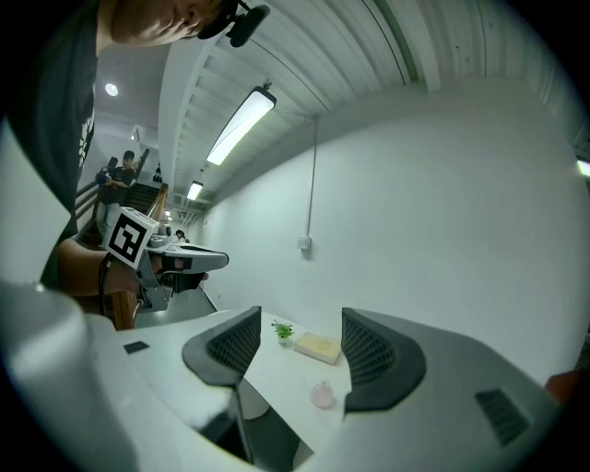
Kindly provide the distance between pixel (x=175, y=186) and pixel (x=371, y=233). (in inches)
163.8 inches
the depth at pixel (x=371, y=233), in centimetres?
67.8 centimetres
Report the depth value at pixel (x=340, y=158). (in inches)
34.7 inches
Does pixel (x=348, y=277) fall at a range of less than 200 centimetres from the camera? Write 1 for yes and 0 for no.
1
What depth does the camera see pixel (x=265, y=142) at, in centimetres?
153.9 centimetres
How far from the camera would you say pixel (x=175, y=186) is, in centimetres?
272.3 centimetres
